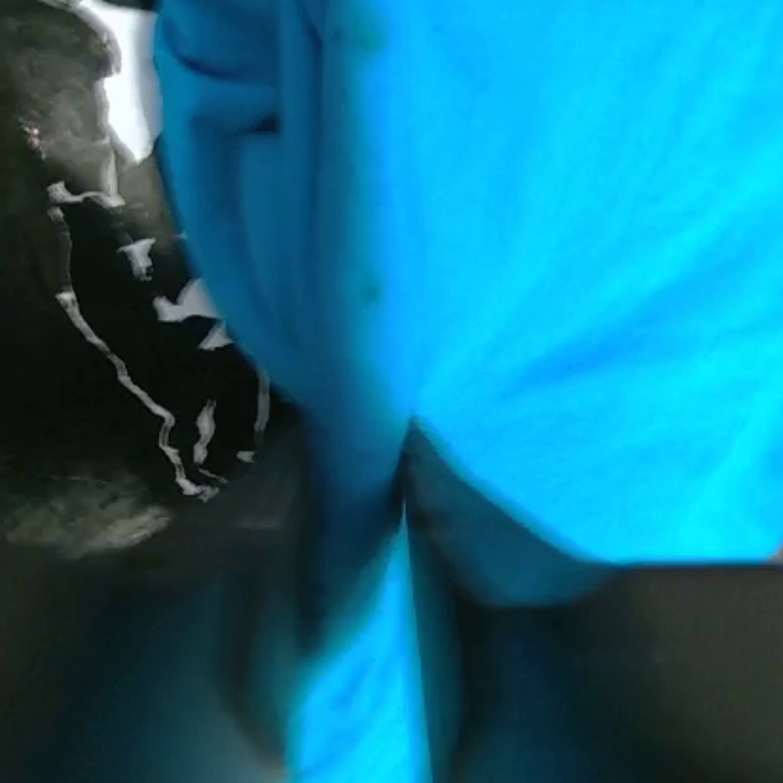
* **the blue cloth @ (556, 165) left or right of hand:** Right.
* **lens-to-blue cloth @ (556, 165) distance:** 6 inches.
